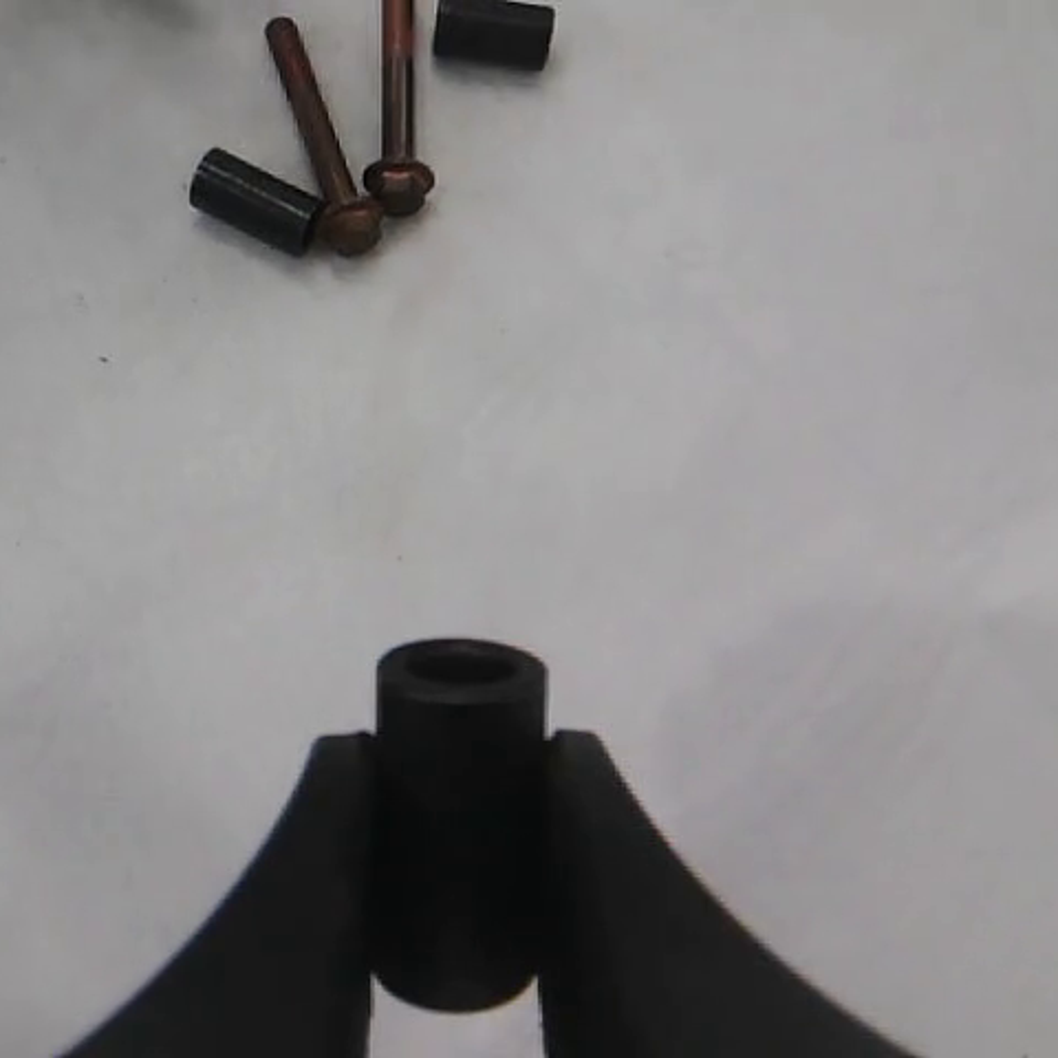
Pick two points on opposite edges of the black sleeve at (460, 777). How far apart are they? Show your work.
Actual span ~ 3.6 cm
Edge pixels: (460, 640), (460, 1010)
Span in the image = 1010 - 640 = 370 px
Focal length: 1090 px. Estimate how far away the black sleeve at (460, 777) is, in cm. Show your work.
Distance = focal length * actual span / span in the image = 1090 * 3.6 / 370 = 10.6 cm
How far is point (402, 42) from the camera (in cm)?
31.1
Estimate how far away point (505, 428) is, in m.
0.31
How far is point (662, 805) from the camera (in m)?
0.30
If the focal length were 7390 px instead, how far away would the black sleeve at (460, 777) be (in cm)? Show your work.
Distance = focal length * actual span / span in the image = 7390 * 3.6 / 370 = 71.9 cm
